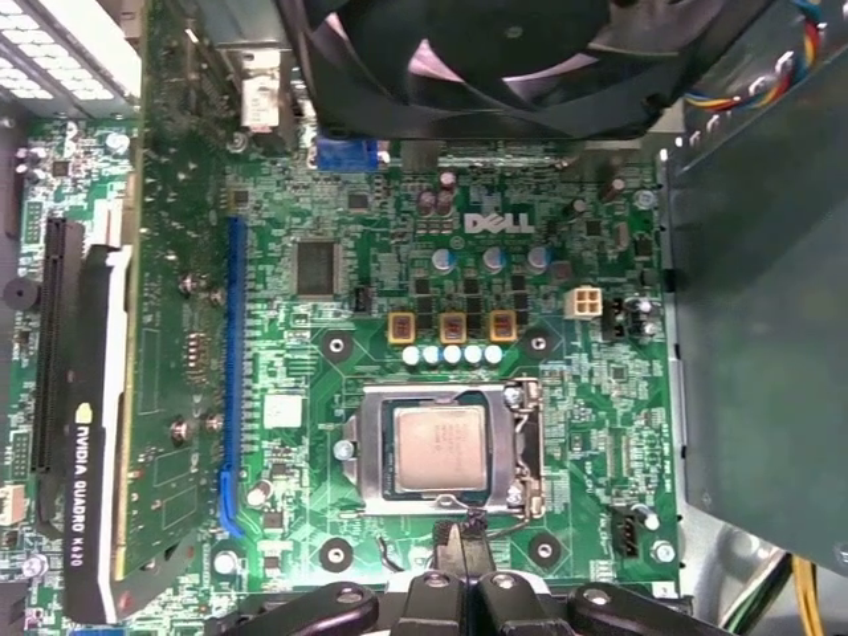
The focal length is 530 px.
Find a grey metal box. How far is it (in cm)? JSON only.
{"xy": [755, 333], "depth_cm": 16.2}
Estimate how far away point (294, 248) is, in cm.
19.9
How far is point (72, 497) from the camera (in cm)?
11.9
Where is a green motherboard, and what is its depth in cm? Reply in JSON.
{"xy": [582, 396], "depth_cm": 19.6}
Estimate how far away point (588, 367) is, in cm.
19.8
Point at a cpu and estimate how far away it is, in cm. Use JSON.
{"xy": [441, 447], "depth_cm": 18.7}
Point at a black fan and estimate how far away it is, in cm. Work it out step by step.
Pixel: (505, 60)
Edges: (302, 69), (708, 69)
Span in pixels = 708 - 302 = 406 px
Real span ≈ 9.3 cm
Distance = focal length · real span / span in pixels = 530 · 9.3 / 406 = 12.1 cm
